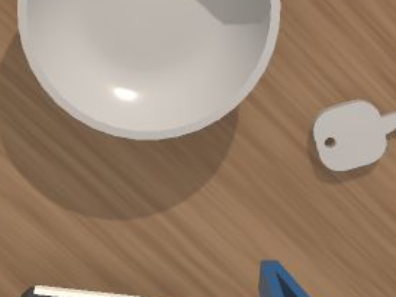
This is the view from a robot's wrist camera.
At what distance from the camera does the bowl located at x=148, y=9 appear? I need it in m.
0.280 m

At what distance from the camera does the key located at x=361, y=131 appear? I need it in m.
0.299 m

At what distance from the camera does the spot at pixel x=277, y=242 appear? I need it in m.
0.315 m

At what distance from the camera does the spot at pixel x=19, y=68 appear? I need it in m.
0.288 m

